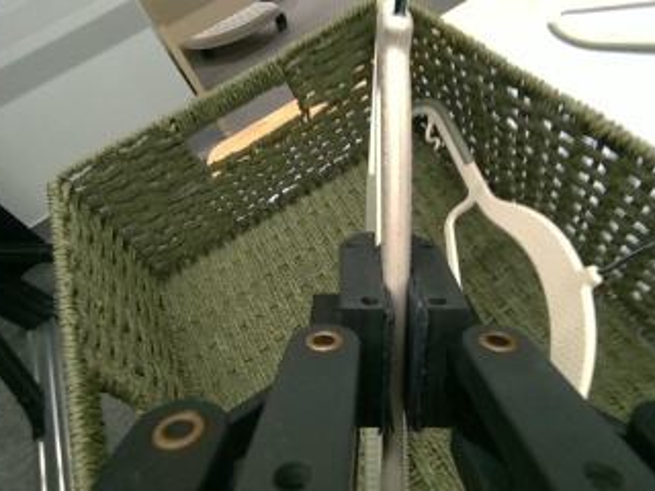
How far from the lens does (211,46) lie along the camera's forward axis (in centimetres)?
174.7

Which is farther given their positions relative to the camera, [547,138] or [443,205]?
[443,205]

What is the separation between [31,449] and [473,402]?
1.226 metres

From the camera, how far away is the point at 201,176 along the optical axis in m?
0.327

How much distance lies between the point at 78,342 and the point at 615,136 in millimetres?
255

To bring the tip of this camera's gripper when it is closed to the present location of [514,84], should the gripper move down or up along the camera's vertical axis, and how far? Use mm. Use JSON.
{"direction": "up", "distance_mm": 91}

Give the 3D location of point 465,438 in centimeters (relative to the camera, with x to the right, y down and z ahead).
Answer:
(2.3, 3.3, 7.4)

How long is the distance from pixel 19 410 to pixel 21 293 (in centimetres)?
27.6

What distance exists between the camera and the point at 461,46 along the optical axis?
25.1 cm

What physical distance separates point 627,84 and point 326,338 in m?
0.394

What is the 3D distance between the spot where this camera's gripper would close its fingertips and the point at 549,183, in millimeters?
178

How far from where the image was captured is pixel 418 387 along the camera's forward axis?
0.082 meters

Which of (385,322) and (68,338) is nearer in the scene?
(385,322)

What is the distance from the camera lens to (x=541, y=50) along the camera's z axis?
1.316ft

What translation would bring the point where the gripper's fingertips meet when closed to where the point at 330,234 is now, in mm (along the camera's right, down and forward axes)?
(-10, -16, 232)

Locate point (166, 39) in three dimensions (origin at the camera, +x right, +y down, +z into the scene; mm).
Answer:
(-457, -587, 1274)

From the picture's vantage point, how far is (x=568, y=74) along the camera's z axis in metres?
0.373

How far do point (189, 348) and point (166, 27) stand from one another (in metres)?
1.212

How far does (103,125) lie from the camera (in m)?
1.290

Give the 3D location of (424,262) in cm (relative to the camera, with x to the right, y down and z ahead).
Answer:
(2.1, 0.4, 9.4)

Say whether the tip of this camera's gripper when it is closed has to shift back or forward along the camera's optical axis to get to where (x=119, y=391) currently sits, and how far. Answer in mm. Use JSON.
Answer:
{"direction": "forward", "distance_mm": 104}

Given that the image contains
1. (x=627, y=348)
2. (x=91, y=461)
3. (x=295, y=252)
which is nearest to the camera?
(x=91, y=461)

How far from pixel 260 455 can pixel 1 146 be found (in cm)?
144.2

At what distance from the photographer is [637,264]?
21.8 cm

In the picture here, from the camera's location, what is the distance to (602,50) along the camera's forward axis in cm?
37.8

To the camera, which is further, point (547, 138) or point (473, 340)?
point (547, 138)

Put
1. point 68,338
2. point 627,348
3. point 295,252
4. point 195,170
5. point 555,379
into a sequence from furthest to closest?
point 295,252
point 195,170
point 627,348
point 68,338
point 555,379
